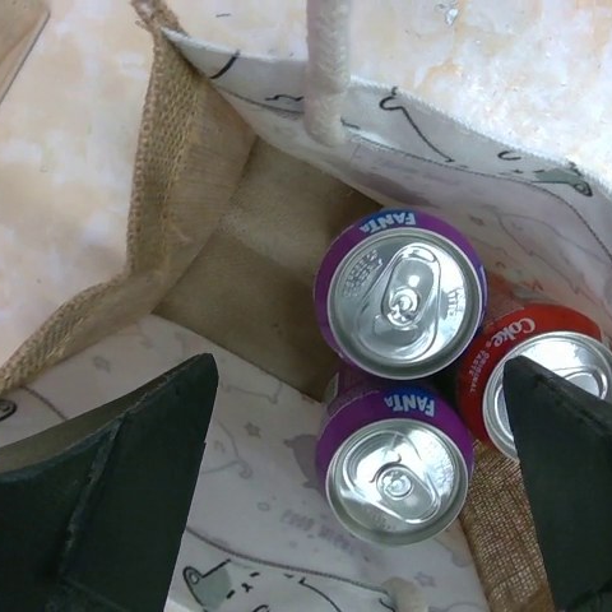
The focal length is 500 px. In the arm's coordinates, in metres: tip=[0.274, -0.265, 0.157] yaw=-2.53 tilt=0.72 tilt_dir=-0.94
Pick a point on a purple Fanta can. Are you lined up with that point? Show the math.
Purple Fanta can: pixel (399, 287)
Where the gripper would land if lowered straight down: (363, 348)
Offset right in the image: about 0.014 m
Offset up in the image: about 0.021 m
Image right, in the arm's axes = (cos(yaw), sin(yaw)) = (cos(-2.53), sin(-2.53)) = (-0.819, -0.574)
Image up, in the arm's axes = (-sin(yaw), cos(yaw)) = (0.574, -0.819)
Move = offset right * image right + offset up * image up = 0.014 * (-0.819, -0.574) + 0.021 * (0.574, -0.819) = (0.001, -0.025) m
Goal = tip + move = (0.274, -0.265) + (0.001, -0.025) = (0.275, -0.290) m
Length of the move = sqrt(0.001^2 + (-0.025)^2) = 0.025 m
Lined up (within 0.02 m)? 0.025 >= 0.02, so no
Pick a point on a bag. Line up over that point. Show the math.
Bag: pixel (232, 226)
Where the gripper would land if lowered straight down: (363, 348)
Offset right in the image: about -0.075 m
Offset up in the image: about 0.044 m
Image right, in the arm's axes = (cos(yaw), sin(yaw)) = (cos(-2.53), sin(-2.53)) = (-0.819, -0.574)
Image up, in the arm's axes = (-sin(yaw), cos(yaw)) = (0.574, -0.819)
Move = offset right * image right + offset up * image up = -0.075 * (-0.819, -0.574) + 0.044 * (0.574, -0.819) = (0.087, 0.007) m
Goal = tip + move = (0.274, -0.265) + (0.087, 0.007) = (0.361, -0.258) m
Length of the move = sqrt(0.087^2 + 0.007^2) = 0.087 m
Already lined up (within 0.02 m)? 0.087 >= 0.02, so no
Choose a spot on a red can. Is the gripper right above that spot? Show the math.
Red can: pixel (522, 315)
Where the gripper would land if lowered straight down: (363, 348)
Offset right in the image: about 0.060 m
Offset up in the image: about 0.009 m
Image right, in the arm's axes = (cos(yaw), sin(yaw)) = (cos(-2.53), sin(-2.53)) = (-0.819, -0.574)
Image up, in the arm's axes = (-sin(yaw), cos(yaw)) = (0.574, -0.819)
Move = offset right * image right + offset up * image up = 0.060 * (-0.819, -0.574) + 0.009 * (0.574, -0.819) = (-0.044, -0.042) m
Goal = tip + move = (0.274, -0.265) + (-0.044, -0.042) = (0.230, -0.307) m
Length of the move = sqrt((-0.044)^2 + (-0.042)^2) = 0.061 m
Lined up (within 0.02 m)? 0.061 >= 0.02, so no
